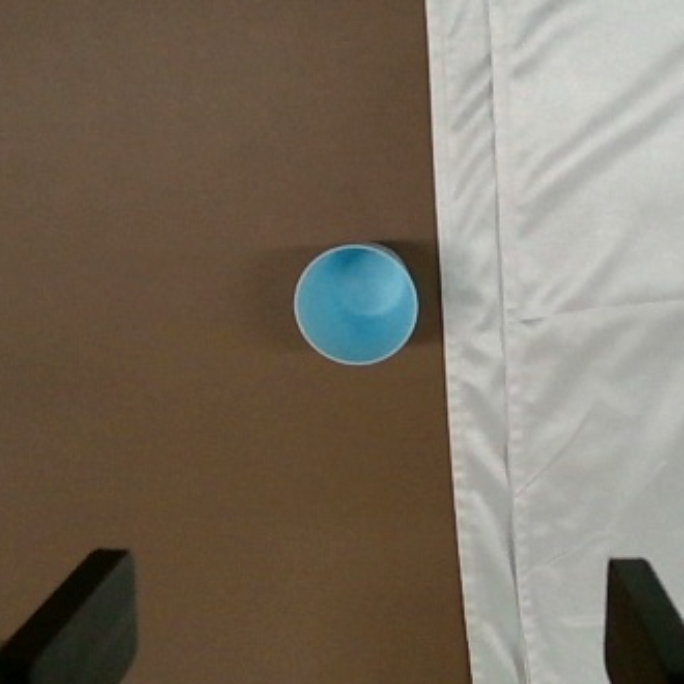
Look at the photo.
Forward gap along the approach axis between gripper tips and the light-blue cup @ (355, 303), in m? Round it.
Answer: 0.42 m
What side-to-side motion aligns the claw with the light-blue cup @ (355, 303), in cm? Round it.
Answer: left by 4 cm
